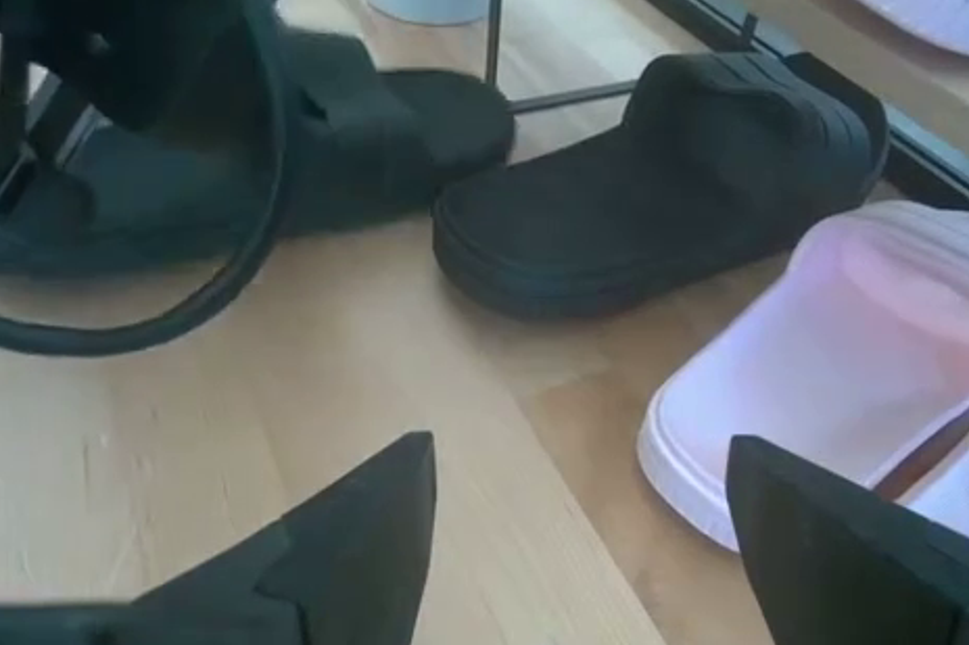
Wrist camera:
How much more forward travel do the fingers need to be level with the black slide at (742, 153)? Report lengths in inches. 10.3
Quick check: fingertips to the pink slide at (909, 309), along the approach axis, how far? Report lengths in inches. 7.6
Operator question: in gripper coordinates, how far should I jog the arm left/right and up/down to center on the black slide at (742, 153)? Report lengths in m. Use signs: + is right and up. [0.099, 0.032]
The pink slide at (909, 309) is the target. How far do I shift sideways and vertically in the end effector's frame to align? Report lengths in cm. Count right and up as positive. [16.1, -3.1]
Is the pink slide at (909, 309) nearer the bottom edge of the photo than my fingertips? no
